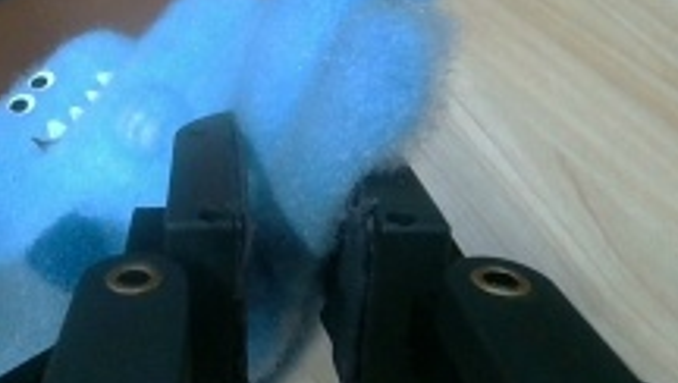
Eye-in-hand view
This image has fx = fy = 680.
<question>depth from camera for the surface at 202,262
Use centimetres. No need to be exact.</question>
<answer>Looks like 7 cm.</answer>
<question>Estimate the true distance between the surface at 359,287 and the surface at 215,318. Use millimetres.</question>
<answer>~16 mm</answer>
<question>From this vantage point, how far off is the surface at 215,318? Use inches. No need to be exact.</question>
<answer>The surface at 215,318 sits about 3 in away.</answer>
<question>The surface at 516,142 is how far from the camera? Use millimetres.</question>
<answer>About 264 mm from the camera.</answer>
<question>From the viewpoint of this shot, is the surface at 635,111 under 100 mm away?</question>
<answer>No.</answer>
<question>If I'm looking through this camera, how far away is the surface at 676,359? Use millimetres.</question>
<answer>Maybe 232 mm.</answer>
